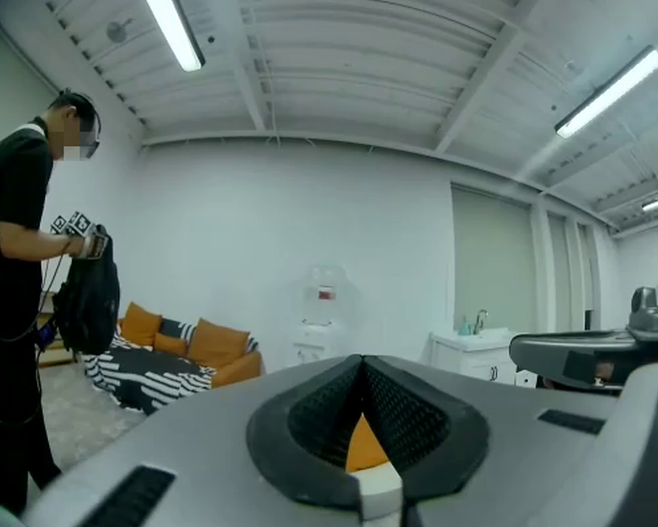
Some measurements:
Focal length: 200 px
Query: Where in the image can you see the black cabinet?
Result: not visible
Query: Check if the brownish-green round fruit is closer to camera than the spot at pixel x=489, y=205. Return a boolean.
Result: not visible
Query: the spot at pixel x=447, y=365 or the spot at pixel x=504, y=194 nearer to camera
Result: spot at pixel x=447, y=365
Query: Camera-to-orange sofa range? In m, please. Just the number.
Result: 1.57
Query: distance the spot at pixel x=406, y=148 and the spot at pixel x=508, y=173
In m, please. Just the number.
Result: 1.42
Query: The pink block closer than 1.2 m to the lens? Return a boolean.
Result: no pink block in this image
